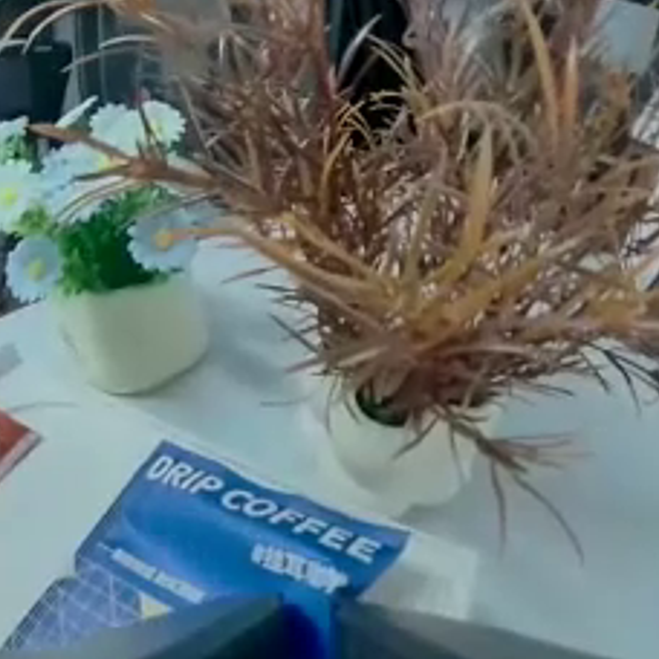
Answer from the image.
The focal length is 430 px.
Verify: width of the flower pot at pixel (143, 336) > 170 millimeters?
No.
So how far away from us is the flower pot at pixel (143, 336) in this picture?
About 274 millimeters.
